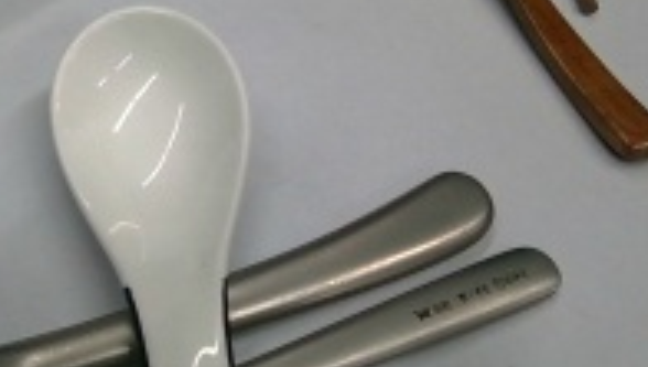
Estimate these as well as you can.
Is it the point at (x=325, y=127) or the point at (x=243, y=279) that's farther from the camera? The point at (x=325, y=127).
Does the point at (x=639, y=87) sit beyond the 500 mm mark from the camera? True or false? False.
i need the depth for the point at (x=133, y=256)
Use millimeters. 133 mm.
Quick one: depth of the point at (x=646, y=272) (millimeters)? 173 mm.
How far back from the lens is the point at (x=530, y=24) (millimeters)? 214 mm.
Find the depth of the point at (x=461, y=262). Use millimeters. 164 mm.
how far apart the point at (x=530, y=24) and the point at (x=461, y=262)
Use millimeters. 87 mm.
